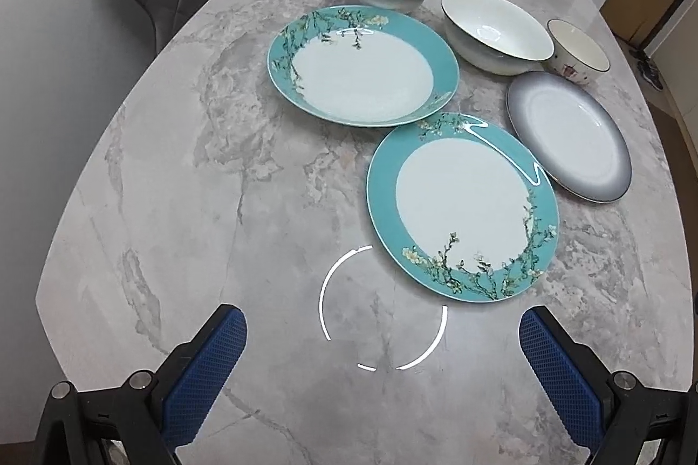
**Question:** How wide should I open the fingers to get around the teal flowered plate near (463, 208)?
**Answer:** 19.4 centimeters

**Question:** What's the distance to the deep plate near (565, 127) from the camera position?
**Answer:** 38.7 centimeters

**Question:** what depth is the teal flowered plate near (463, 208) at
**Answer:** 30.3 centimeters

